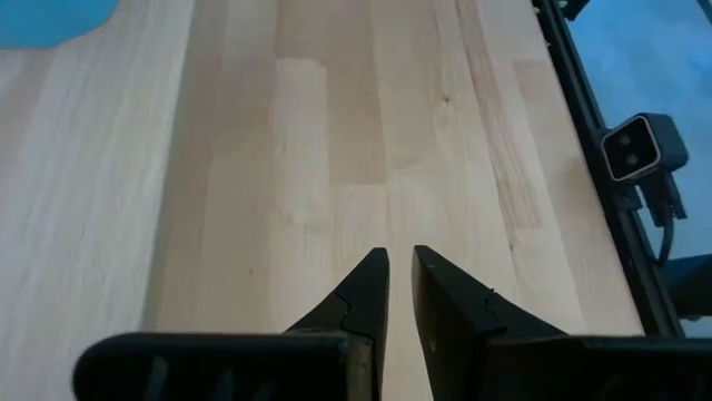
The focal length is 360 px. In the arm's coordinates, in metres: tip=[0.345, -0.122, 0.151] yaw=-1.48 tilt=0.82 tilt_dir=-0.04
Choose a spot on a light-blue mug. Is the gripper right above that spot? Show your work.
Light-blue mug: pixel (40, 22)
Where the gripper would land: (344, 331)
Error right in the image ≈ -0.135 m
Error up in the image ≈ 0.094 m
Image right, in the arm's axes = (cos(yaw), sin(yaw)) = (cos(-1.48), sin(-1.48)) = (0.091, -0.996)
Image up, in the arm's axes = (-sin(yaw), cos(yaw)) = (0.996, 0.091)
Move = error right × image right + error up × image up = -0.135 × (0.091, -0.996) + 0.094 × (0.996, 0.091) = (0.081, 0.143) m
Target = tip + move = (0.345, -0.122) + (0.081, 0.143) = (0.426, 0.021) m
Length of the move = √(0.081² + 0.143²) = 0.164 m
Lined up (within 0.02 m)? 0.164 ≥ 0.02, so no
